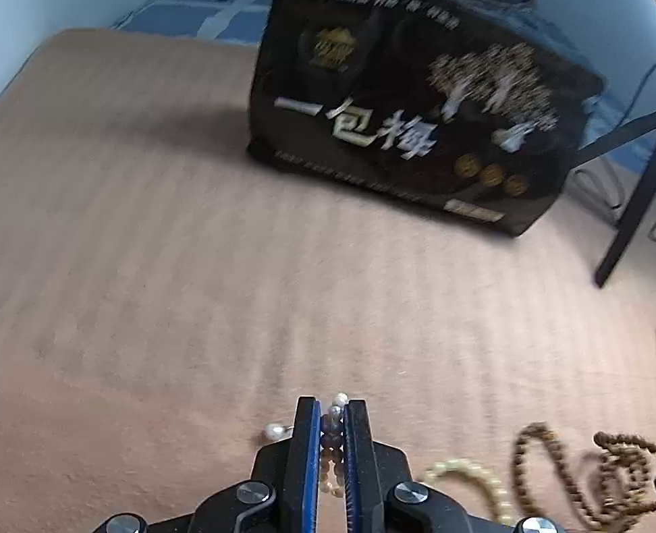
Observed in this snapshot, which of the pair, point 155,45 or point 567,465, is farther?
point 155,45

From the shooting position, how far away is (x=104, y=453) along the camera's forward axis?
0.17 m

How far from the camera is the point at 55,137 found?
27.6 centimetres

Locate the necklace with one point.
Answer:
(611,500)

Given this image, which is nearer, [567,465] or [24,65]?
[567,465]

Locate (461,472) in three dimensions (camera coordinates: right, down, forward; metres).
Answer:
(0.073, 0.110, 0.198)

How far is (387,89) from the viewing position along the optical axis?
0.845ft

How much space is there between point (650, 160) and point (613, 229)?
12.8cm

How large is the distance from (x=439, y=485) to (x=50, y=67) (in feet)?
1.61

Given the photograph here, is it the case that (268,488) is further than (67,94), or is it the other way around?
(67,94)

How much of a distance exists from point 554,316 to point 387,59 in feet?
0.72

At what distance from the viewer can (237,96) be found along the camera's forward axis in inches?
13.68

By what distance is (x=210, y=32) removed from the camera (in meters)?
0.46

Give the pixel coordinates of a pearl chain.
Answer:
(333, 446)

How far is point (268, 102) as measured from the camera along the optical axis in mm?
264

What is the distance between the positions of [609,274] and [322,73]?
29.8cm

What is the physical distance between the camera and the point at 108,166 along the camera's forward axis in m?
0.27

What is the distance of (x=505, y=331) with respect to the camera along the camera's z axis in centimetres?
26.1

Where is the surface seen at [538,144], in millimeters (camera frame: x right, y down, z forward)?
(150, -91, 263)
